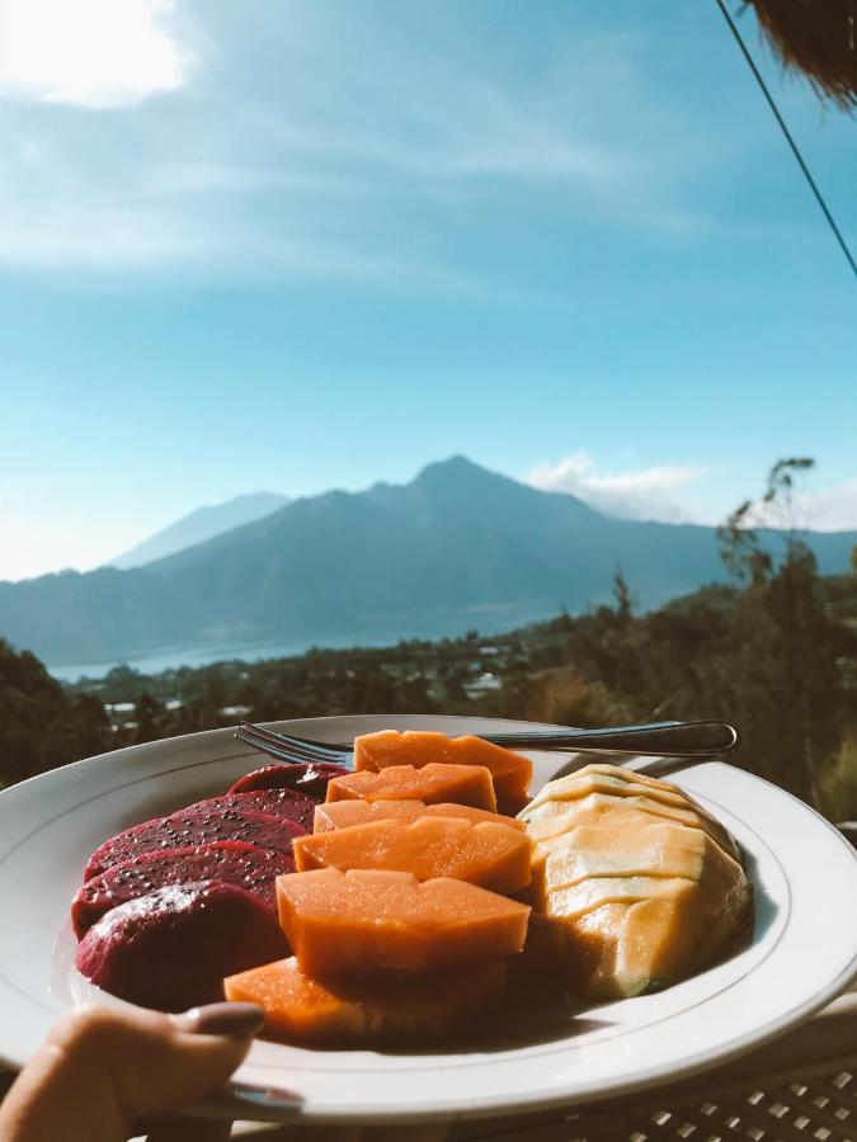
If you measured the fork located at (566,740) with a tape, what would you get along its longest side (mm)? A rough figure will do.

It's about 184 mm long.

Work out how long the sliced fruit located at (368,1004) is. [mm] A rough figure will do.

Around 69 mm, longest side.

Do you think the red dragon fruit slice located at (193,835) or the sliced fruit located at (368,1004) is closer to the camera?

The nearer one is the sliced fruit.

Which is nearer to the camera, would you say: the fork located at (566,740) or the pale melon slice located at (621,816)?

The pale melon slice is the nearer one.

